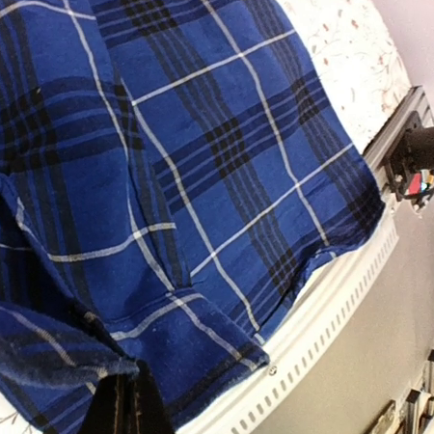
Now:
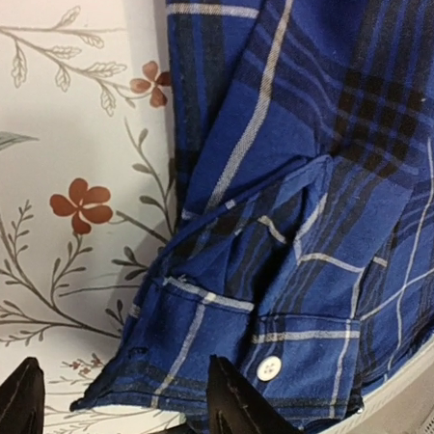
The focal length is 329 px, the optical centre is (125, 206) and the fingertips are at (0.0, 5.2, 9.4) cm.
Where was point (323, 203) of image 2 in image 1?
[23, 208]
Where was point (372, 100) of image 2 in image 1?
[19, 120]
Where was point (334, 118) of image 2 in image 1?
[1, 152]
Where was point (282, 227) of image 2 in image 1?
out of view
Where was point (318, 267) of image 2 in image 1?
[77, 270]
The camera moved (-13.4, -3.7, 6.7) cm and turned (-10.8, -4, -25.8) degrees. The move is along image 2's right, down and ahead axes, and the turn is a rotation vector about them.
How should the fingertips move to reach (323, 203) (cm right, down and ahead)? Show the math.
In image 1: (23, 208)
Lens distortion: too large to triangulate
Depth by eye ~ 10.5 cm
Right of the camera ~ 7.2 cm
Down from the camera ~ -0.1 cm
From the fingertips = (right, down, depth) - fingertips = (7.2, -0.1, 10.5) - (0.0, 5.2, 9.4) = (7.2, -5.3, 1.1) cm
Would closing now pinch that exact spot? no
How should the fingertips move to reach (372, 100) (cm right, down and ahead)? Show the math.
In image 1: (19, 120)
Lens distortion: too large to triangulate
Depth by eye ~ 9.4 cm
Right of the camera ~ 9.2 cm
Down from the camera ~ -3.9 cm
From the fingertips = (right, down, depth) - fingertips = (9.2, -3.9, 9.4) - (0.0, 5.2, 9.4) = (9.2, -9.1, 0.0) cm
Would closing now pinch that exact spot? no
